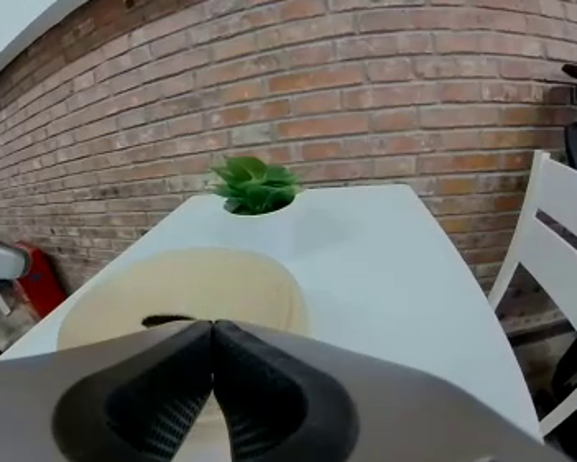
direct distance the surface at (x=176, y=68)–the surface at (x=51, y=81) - 23.1 inches
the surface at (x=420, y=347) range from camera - 9.9 inches
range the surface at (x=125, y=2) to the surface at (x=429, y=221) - 38.2 inches
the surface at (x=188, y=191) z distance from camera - 28.9 inches
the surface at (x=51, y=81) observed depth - 21.8 inches
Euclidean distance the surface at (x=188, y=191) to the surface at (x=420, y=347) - 27.8 inches
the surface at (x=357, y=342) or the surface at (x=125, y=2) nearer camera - The surface at (x=357, y=342)
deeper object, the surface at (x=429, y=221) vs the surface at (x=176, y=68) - The surface at (x=176, y=68)
